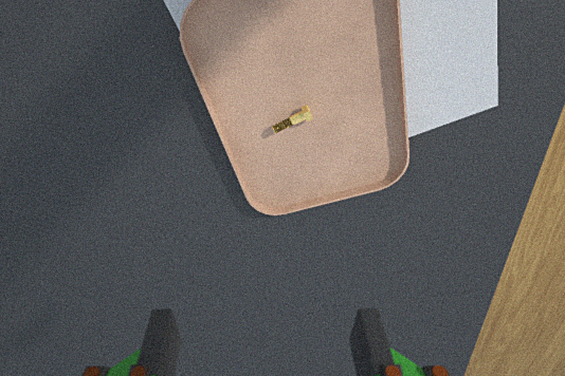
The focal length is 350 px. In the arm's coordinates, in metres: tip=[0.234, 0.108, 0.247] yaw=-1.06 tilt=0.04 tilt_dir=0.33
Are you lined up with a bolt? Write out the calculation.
Bolt: pixel (293, 119)
Where the gripper would land: (262, 91)
Offset right in the picture ≈ 0.033 m
Offset up in the picture ≈ -0.025 m
Picture right, in the arm's axes = (cos(yaw), sin(yaw)) = (cos(-1.06), sin(-1.06)) = (0.489, -0.872)
Picture up, in the arm's axes = (-sin(yaw), cos(yaw)) = (0.872, 0.489)
Move = offset right × picture right + offset up × picture up = 0.033 × (0.489, -0.872) + (-0.025) × (0.872, 0.489) = (-0.006, -0.041) m
Goal = tip + move = (0.234, 0.108) + (-0.006, -0.041) = (0.228, 0.067) m
Distance to move = √((-0.006)² + (-0.041)²) = 0.041 m
Lined up (within 0.02 m)? 0.041 ≥ 0.02, so no
